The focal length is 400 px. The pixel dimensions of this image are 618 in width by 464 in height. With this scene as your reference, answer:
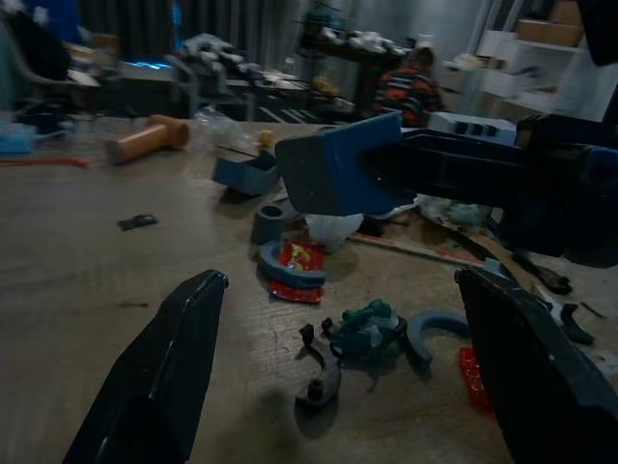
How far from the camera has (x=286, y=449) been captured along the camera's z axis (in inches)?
7.76

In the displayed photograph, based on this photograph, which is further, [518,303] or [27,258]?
[27,258]

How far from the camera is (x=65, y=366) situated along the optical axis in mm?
221

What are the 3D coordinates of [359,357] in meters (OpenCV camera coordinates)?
(0.031, 0.084, 0.257)

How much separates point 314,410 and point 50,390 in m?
0.14

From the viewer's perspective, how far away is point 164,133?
53.9 centimetres

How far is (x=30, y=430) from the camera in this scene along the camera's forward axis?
18.8cm

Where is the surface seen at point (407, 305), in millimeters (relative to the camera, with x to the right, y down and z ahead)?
(77, 62, 316)

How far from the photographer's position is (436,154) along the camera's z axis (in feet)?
0.61

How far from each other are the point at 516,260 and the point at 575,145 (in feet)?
0.83

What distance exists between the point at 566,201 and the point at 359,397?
0.495 ft

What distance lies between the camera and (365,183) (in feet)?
0.69

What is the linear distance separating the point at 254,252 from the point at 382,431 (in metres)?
0.19

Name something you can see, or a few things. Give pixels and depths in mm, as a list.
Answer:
- red wrapper (300, 266): 335 mm

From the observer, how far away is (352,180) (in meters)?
0.21

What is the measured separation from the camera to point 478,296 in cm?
9.6

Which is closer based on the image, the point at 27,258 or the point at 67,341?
the point at 67,341
